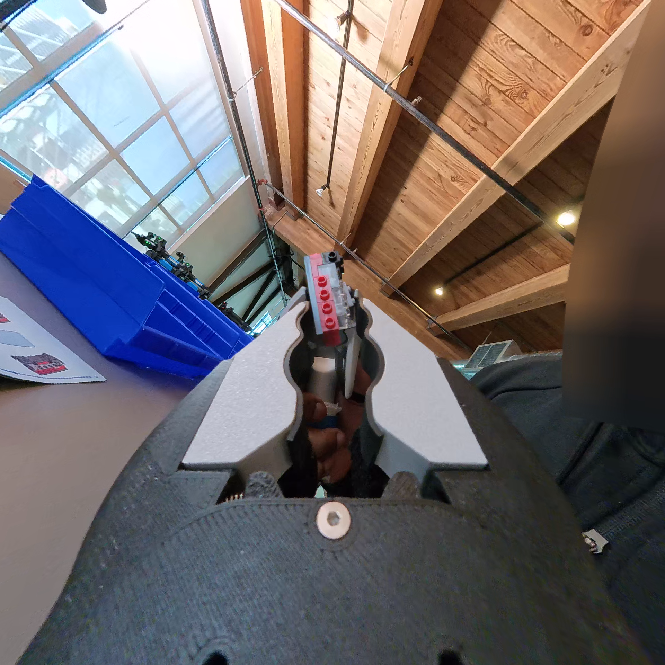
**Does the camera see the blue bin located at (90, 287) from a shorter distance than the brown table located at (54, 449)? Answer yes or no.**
No.

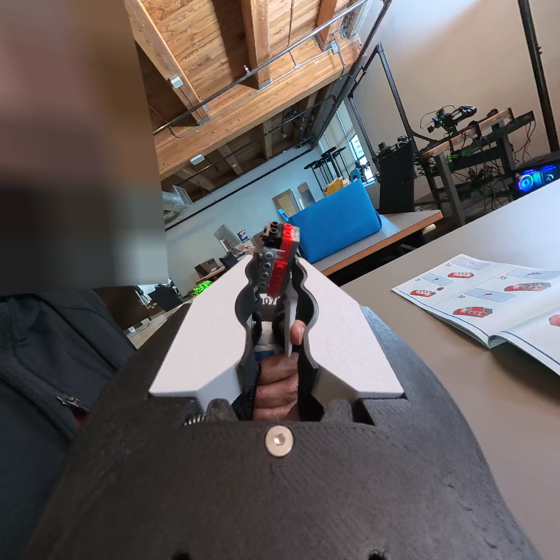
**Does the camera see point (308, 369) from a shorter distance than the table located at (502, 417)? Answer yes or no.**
Yes.

